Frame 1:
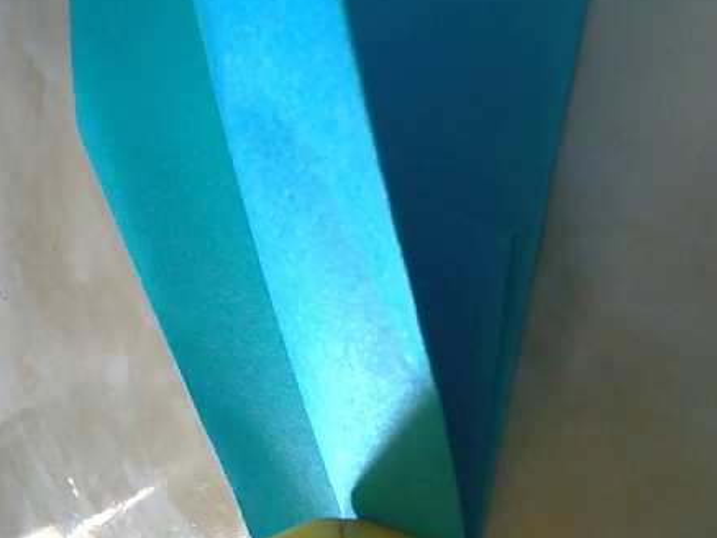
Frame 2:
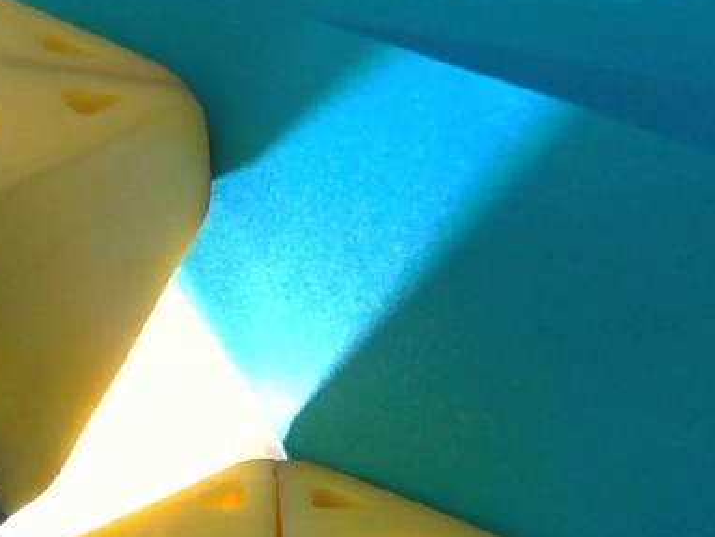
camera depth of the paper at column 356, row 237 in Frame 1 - 7.5 centimetres
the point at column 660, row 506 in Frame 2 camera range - 6.9 centimetres
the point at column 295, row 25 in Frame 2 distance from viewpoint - 6.8 centimetres
